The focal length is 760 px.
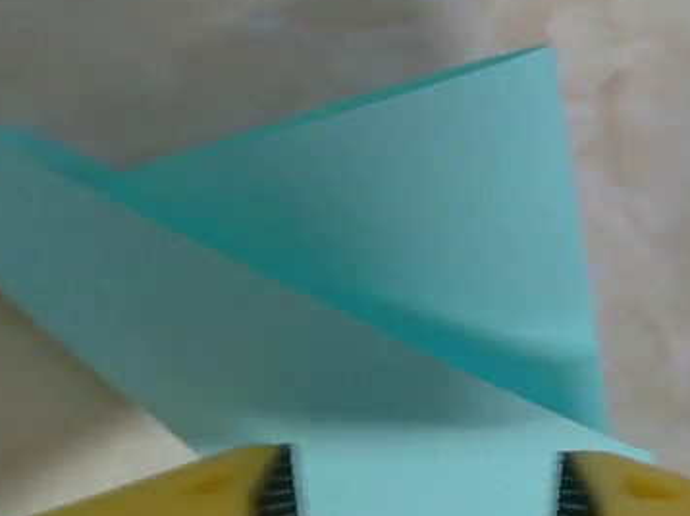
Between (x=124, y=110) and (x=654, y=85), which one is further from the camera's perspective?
(x=654, y=85)

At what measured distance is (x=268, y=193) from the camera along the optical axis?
102mm

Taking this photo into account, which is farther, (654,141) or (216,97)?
(654,141)

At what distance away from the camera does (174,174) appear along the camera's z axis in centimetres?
10.0

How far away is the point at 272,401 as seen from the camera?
10.6 centimetres

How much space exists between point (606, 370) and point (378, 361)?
0.064 meters

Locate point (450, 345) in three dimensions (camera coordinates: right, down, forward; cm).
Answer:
(1.6, 1.3, 11.6)

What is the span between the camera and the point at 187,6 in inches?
4.01

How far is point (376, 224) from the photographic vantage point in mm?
107

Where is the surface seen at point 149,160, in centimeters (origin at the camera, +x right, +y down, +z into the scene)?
(-2.6, -1.3, 10.3)

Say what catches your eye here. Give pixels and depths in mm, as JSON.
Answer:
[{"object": "turquoise sheet", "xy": [396, 241], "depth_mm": 109}]

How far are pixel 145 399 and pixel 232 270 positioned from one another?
21 mm

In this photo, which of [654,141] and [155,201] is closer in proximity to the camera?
[155,201]

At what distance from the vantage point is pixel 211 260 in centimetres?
9.9

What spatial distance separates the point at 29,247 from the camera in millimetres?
96

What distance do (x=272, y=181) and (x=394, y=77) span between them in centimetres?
2.9

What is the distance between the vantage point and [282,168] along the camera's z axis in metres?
0.102

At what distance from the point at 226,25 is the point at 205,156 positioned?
0.019m
